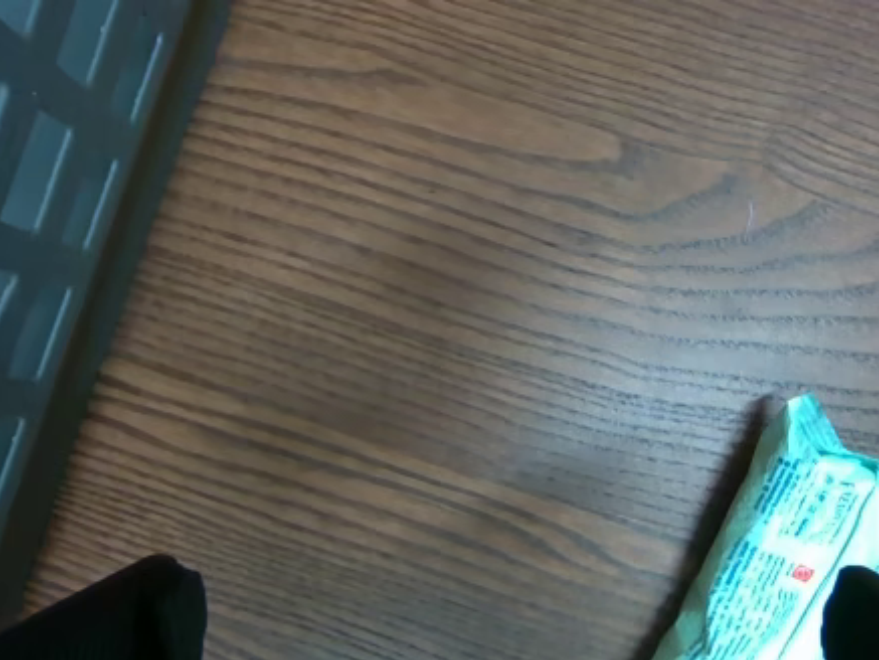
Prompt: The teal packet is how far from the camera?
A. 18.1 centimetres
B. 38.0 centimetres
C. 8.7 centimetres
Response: A

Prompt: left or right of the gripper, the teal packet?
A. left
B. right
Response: B

